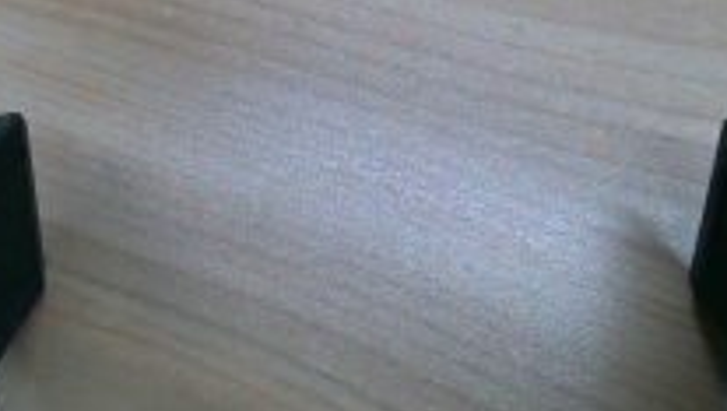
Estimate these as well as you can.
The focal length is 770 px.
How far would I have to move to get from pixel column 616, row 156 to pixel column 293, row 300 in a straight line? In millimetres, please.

50 millimetres

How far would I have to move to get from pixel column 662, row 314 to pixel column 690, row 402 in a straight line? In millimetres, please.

11 millimetres

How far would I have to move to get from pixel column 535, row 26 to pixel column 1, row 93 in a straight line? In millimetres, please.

82 millimetres

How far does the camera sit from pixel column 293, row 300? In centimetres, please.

10.1 centimetres

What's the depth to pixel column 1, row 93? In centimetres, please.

10.8 centimetres

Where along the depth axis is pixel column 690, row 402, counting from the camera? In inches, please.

4.0 inches

